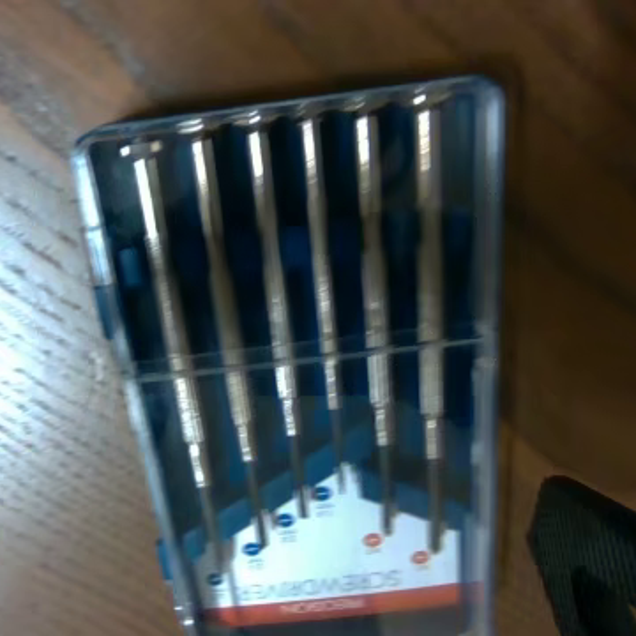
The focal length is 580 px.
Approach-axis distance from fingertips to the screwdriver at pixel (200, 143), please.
3.6 cm

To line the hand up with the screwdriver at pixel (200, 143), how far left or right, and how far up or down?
left 1.0 cm, then up 5.6 cm

